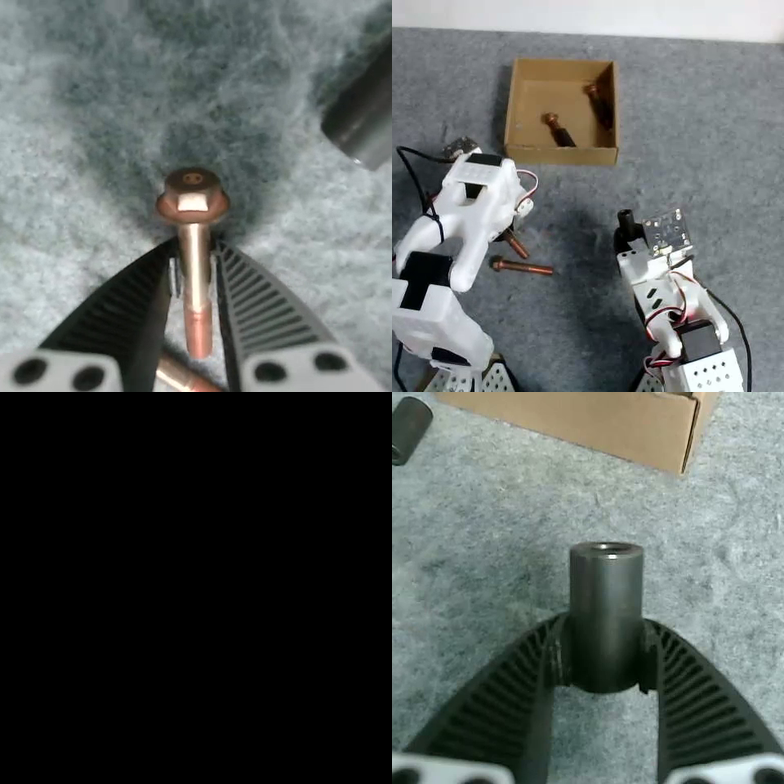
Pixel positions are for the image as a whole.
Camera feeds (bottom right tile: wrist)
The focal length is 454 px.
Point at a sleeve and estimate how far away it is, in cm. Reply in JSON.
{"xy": [607, 591], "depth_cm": 11.2}
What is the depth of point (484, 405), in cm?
25.0
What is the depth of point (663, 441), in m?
0.224
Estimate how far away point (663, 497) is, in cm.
23.1
